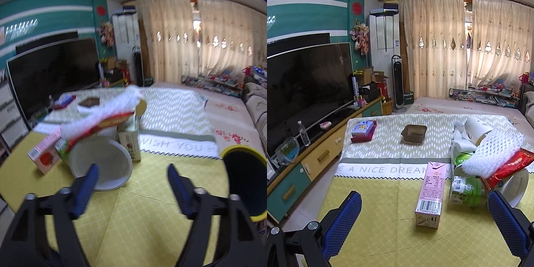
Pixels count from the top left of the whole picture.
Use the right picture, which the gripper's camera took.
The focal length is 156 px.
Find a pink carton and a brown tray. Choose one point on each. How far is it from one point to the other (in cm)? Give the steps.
Pink carton: pixel (430, 195), depth ≈ 24.8 cm
Brown tray: pixel (414, 133), depth ≈ 46.1 cm
Gap across the image ≈ 12.8 cm
Depth gap = 46.1 − 24.8 = 21.3 cm
Distance = √(gap across the image² + depth gap²) = √(12.8² + 21.3²) = 24.9 cm
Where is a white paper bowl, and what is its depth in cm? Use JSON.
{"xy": [517, 187], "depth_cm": 26.6}
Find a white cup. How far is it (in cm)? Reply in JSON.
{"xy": [477, 131], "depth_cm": 38.4}
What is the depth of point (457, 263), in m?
0.190
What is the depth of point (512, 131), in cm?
50.5
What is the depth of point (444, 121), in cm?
55.3
